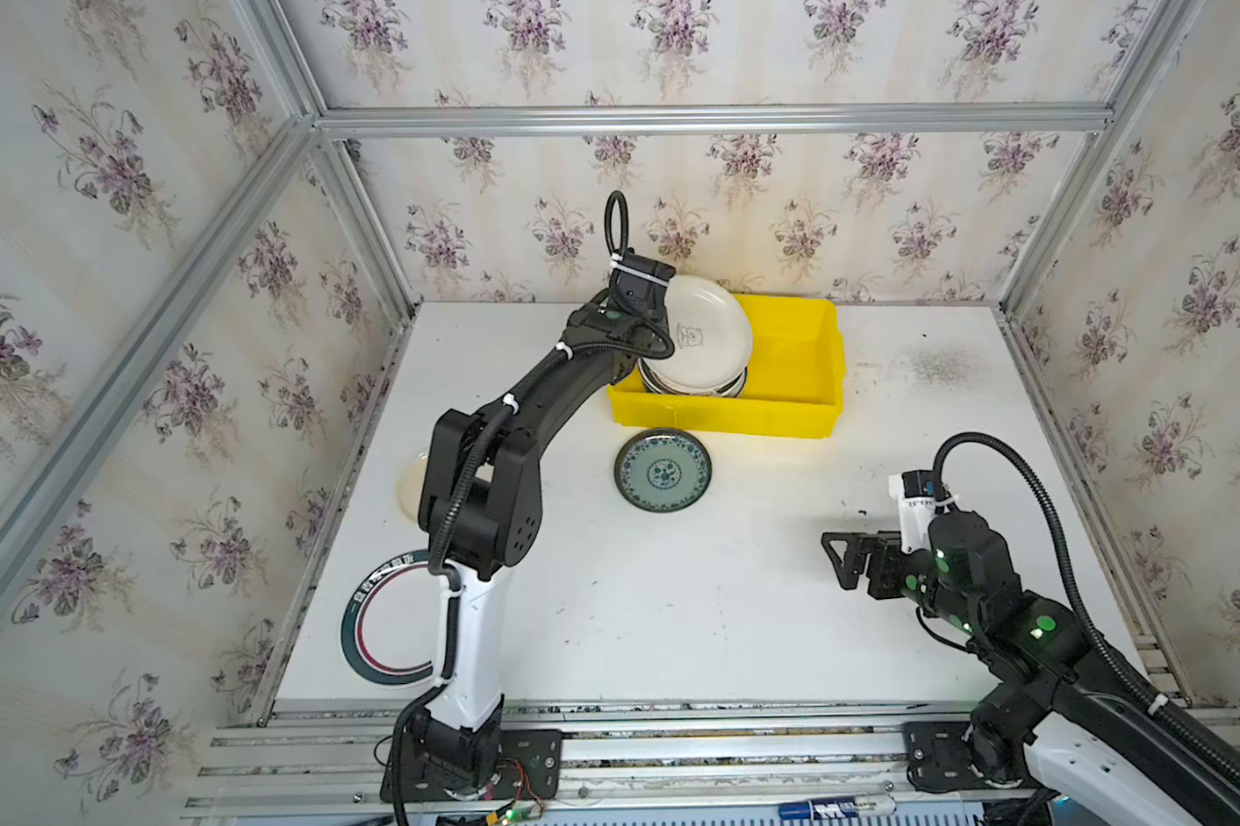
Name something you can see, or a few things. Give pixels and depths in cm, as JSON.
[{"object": "aluminium base rail", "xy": [647, 776], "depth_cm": 73.8}, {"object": "aluminium cage frame", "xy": [318, 127], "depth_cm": 94.3}]
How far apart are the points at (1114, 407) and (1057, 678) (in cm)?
64.2
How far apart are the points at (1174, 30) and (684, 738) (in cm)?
112.9
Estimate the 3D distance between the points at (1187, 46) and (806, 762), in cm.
106.9
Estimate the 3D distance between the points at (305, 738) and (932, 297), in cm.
122.8
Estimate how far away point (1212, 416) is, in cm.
84.7
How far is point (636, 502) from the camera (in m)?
0.954
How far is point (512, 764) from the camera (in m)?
0.733
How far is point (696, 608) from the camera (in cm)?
86.7
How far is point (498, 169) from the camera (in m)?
1.098
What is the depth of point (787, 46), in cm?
95.0
